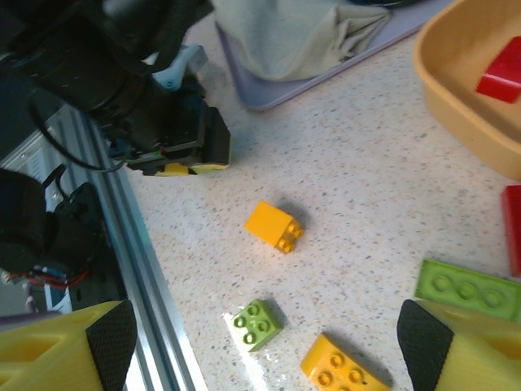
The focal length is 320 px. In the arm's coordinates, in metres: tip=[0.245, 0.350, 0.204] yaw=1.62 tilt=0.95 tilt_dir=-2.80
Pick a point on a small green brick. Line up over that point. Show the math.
Small green brick: at (255, 320)
Spot straight below the gripper: (355, 336)
Gap right in the image ~ -0.079 m
Gap up in the image ~ 0.013 m
Image right, in the arm's axes = (cos(yaw), sin(yaw)) = (cos(1.62), sin(1.62)) = (-0.049, 0.999)
Image up, in the arm's axes = (-sin(yaw), cos(yaw)) = (-0.999, -0.049)
Move = gap right * image right + gap up * image up = -0.079 * (-0.049, 0.999) + 0.013 * (-0.999, -0.049) = (-0.009, -0.080) m
New position = tip + move = (0.245, 0.350) + (-0.009, -0.080) = (0.236, 0.270) m
Distance to move = sqrt((-0.009)**2 + (-0.080)**2) = 0.081 m
Lined up already (within 0.02 m)? 0.081 >= 0.02, so no
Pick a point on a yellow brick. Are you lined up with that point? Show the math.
Yellow brick: at (274, 226)
Spot straight below the gripper: (355, 336)
Gap right in the image ~ -0.056 m
Gap up in the image ~ 0.090 m
Image right, in the arm's axes = (cos(yaw), sin(yaw)) = (cos(1.62), sin(1.62)) = (-0.049, 0.999)
Image up, in the arm's axes = (-sin(yaw), cos(yaw)) = (-0.999, -0.049)
Move = gap right * image right + gap up * image up = -0.056 * (-0.049, 0.999) + 0.090 * (-0.999, -0.049) = (-0.087, -0.060) m
New position = tip + move = (0.245, 0.350) + (-0.087, -0.060) = (0.158, 0.290) m
Distance to move = sqrt((-0.087)**2 + (-0.060)**2) = 0.106 m
Lined up (within 0.02 m)? 0.106 >= 0.02, so no
